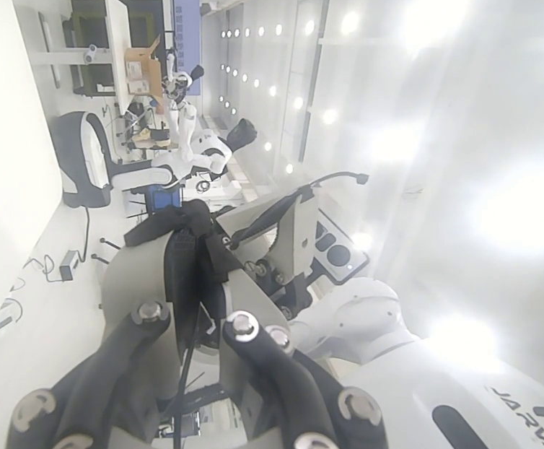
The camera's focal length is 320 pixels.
### What depth does the camera see pixel 436,432 at?
A. 63.0 inches
B. 13.0 inches
C. 28.7 inches
B. 13.0 inches

### What's farther from the viewpoint: pixel 81,34 or pixel 542,423?
A. pixel 81,34
B. pixel 542,423
A. pixel 81,34

### More than 100 inches between the camera and pixel 75,127?
A. Yes
B. No
B. No

### i need the depth for pixel 485,172
A. 336.2 inches
B. 155.7 inches
C. 228.8 inches
B. 155.7 inches

### nearer the camera? pixel 247,390 or pixel 392,405
A. pixel 247,390
B. pixel 392,405
A. pixel 247,390

